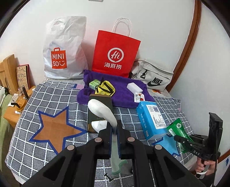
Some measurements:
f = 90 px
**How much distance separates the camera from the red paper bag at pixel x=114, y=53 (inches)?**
Roughly 16.2 in.

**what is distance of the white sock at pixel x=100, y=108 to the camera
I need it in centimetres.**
About 10.6 cm from the camera.

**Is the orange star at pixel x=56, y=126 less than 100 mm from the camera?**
no

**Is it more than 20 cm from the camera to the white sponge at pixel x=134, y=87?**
yes

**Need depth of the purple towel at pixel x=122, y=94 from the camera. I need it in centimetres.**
Roughly 43.7 cm.

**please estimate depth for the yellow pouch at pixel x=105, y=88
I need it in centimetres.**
39.7 cm or so.

